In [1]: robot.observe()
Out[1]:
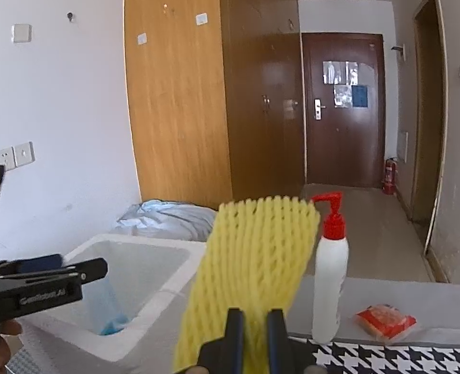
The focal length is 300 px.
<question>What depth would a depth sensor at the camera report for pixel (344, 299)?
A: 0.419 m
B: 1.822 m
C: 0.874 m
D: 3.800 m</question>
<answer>A</answer>
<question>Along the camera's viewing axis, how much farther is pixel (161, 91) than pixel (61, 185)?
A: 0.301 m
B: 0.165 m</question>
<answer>A</answer>
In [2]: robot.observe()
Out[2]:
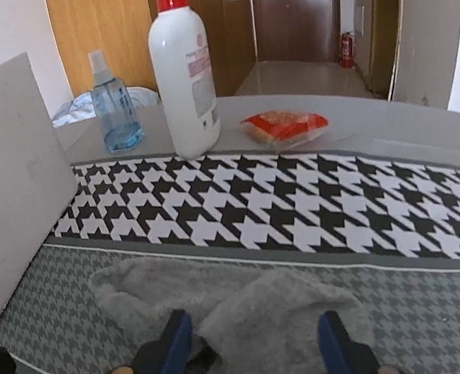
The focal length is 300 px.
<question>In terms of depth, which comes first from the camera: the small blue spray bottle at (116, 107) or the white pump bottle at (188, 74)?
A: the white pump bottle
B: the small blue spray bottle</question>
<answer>A</answer>
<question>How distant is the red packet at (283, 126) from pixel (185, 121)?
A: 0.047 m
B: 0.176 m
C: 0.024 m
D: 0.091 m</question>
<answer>D</answer>
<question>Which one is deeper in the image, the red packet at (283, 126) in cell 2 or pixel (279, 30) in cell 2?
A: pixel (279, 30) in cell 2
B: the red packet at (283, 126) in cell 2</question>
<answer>A</answer>
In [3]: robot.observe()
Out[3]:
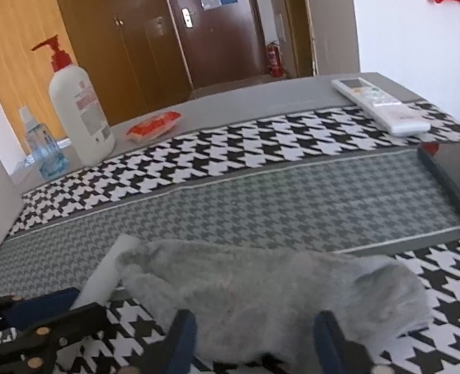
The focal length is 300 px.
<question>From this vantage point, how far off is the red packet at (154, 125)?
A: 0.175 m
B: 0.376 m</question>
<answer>B</answer>
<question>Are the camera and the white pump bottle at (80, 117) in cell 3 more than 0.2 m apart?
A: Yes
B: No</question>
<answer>A</answer>
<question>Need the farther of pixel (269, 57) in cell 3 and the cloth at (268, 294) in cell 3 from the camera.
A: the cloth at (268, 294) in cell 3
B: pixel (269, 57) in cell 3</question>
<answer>B</answer>
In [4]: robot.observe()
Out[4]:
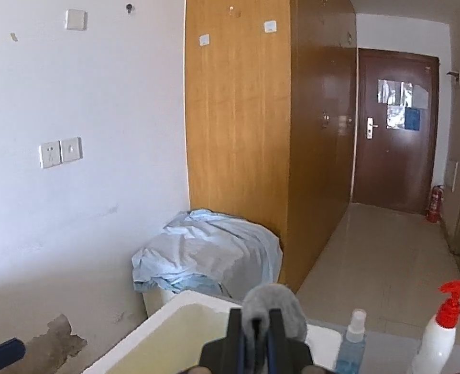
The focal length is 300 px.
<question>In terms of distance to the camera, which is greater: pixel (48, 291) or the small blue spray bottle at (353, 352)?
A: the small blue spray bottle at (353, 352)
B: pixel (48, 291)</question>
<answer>B</answer>
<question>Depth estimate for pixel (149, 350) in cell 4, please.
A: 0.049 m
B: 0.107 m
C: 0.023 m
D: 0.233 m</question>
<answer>D</answer>
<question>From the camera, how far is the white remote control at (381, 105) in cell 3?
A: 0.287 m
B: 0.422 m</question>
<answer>A</answer>
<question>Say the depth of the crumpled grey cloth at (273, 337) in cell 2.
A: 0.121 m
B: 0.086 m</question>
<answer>A</answer>
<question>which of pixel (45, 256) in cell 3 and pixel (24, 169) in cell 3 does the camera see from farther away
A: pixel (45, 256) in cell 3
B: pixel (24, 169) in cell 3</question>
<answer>B</answer>
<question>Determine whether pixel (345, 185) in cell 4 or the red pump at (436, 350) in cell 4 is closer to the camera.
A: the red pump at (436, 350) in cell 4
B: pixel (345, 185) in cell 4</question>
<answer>A</answer>
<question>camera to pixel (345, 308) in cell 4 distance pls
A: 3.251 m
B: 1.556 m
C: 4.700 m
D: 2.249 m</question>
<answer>B</answer>
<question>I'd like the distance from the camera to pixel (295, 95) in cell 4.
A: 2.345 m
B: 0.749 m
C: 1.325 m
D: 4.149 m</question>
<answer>C</answer>
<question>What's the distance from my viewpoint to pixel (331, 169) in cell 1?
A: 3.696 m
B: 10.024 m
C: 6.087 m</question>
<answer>A</answer>
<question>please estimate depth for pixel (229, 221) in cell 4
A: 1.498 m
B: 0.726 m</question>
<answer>A</answer>
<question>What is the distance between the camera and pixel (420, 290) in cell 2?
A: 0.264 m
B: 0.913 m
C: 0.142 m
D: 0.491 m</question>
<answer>C</answer>
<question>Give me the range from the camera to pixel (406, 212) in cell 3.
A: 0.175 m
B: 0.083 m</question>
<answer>A</answer>
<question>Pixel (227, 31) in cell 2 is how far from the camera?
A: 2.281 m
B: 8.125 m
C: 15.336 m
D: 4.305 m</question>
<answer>A</answer>
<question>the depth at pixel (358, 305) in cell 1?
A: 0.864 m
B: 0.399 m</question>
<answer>B</answer>
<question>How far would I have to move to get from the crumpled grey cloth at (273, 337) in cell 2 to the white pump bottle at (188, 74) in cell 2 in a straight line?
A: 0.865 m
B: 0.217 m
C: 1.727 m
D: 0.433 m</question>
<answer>B</answer>
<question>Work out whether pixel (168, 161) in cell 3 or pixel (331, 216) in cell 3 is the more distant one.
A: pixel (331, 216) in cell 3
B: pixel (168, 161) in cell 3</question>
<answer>B</answer>
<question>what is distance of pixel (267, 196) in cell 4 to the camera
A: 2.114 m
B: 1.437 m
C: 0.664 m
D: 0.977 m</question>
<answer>B</answer>
